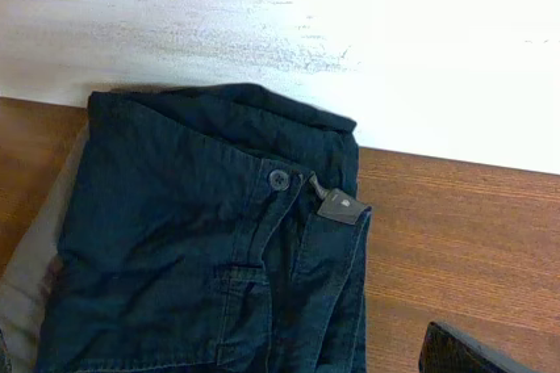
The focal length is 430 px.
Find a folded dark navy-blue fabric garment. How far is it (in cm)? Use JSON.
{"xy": [205, 275], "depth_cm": 33.9}
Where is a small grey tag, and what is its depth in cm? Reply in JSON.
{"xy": [335, 206], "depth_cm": 33.4}
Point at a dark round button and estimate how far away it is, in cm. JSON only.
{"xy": [279, 179], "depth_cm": 34.9}
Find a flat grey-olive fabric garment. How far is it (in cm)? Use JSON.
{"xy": [28, 307], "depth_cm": 37.8}
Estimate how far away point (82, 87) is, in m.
0.457
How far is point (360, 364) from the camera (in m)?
0.313
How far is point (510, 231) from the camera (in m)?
0.394
